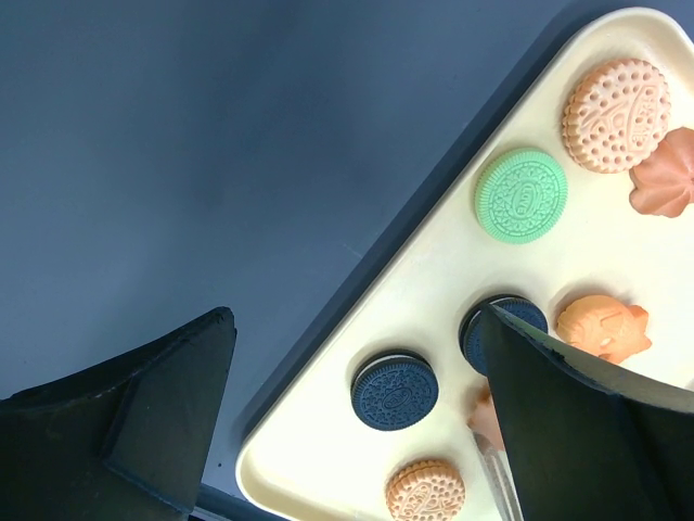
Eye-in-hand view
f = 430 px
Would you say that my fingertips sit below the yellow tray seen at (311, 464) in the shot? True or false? False.
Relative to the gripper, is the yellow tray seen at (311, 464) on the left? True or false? true
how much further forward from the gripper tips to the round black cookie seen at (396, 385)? The gripper's remaining advance to be level with the round black cookie seen at (396, 385) is 1 cm.
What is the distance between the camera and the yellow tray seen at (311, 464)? The distance between the lens and the yellow tray seen at (311, 464) is 24 cm.
